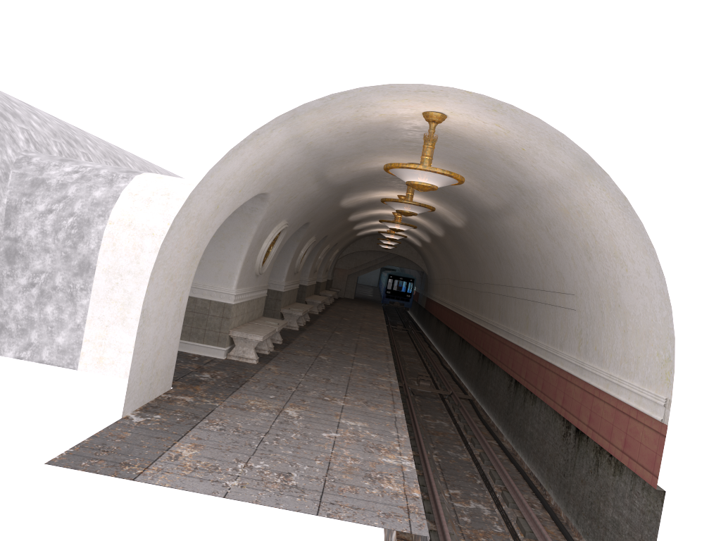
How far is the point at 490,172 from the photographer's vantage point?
9716 millimetres

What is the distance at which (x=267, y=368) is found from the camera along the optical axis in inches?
423

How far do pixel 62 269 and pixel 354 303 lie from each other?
2525cm

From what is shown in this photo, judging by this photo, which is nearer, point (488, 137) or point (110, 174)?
point (488, 137)

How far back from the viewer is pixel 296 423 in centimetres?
757

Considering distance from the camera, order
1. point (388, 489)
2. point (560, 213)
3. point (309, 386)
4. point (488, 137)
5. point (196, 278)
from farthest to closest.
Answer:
point (196, 278), point (309, 386), point (560, 213), point (488, 137), point (388, 489)

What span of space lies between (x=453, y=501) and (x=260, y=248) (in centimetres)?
571

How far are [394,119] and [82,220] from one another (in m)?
4.36

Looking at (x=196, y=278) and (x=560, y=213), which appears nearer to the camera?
(x=560, y=213)

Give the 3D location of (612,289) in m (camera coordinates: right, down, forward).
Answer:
(3.21, 0.24, 7.93)

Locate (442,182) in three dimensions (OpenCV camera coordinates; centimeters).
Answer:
(98, -106, 746)

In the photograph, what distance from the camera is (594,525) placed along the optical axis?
26.3 ft

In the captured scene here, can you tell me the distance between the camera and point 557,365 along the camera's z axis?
1023cm

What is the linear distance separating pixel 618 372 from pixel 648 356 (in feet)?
2.77

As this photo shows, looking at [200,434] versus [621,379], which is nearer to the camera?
[200,434]

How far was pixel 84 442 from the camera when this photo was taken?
567 centimetres

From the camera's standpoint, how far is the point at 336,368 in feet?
39.3

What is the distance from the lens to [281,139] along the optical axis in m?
7.41

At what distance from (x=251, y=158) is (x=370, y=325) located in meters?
15.6

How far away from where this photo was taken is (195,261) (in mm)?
7997

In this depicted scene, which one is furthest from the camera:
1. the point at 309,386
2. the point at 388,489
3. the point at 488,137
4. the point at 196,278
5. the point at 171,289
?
the point at 196,278

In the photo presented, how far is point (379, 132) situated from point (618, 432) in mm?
4984

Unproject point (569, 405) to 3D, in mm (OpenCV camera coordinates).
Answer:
(3157, 2039, 9443)
